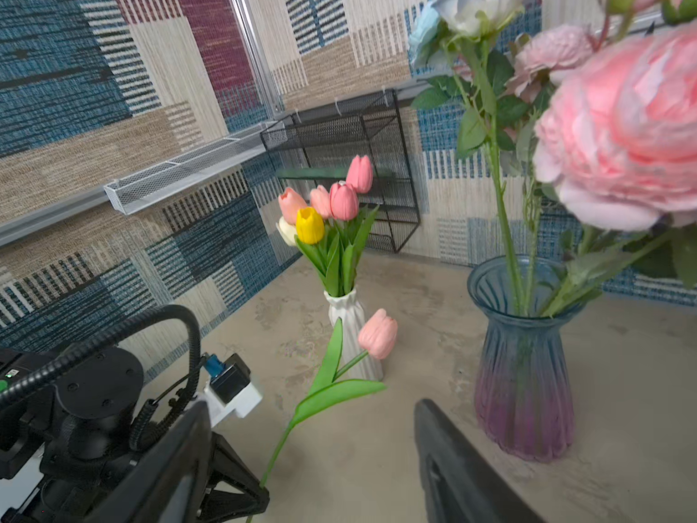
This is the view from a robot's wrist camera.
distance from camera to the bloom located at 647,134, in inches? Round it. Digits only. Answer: 4
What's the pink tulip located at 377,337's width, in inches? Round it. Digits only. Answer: 2
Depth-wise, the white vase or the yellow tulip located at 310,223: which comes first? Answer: yellow tulip
